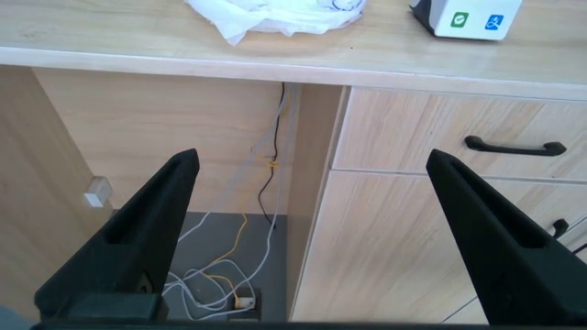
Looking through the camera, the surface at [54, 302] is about 6 cm away.
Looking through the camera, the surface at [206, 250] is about 116 cm away.
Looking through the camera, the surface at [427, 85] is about 33 cm away.
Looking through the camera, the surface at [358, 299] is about 76 cm away.
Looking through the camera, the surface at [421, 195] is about 48 cm away.
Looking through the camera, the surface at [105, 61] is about 31 cm away.
